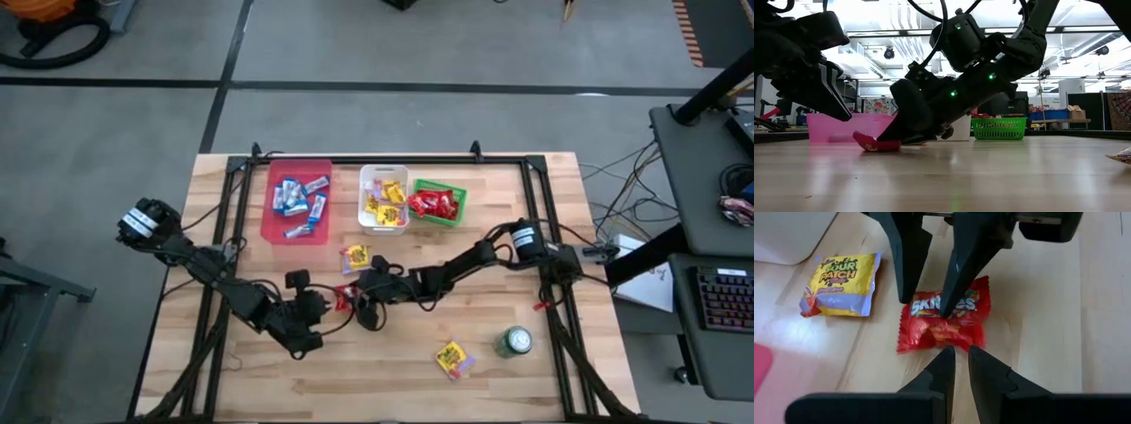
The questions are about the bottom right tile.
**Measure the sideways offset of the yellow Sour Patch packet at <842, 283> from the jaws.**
left 11.0 cm

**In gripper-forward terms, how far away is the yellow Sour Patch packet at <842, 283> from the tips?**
8.9 cm

